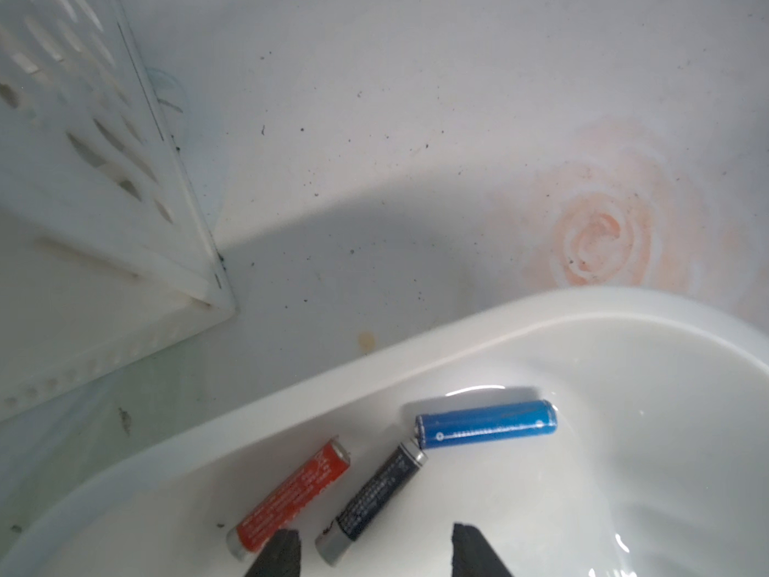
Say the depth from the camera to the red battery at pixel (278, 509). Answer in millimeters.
111 mm.

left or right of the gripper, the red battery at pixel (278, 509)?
Left.

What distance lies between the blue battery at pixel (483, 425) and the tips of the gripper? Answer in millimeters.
42 mm.

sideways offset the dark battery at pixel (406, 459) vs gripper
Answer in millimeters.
9 mm to the right.

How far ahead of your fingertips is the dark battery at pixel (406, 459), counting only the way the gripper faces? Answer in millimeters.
21 mm.

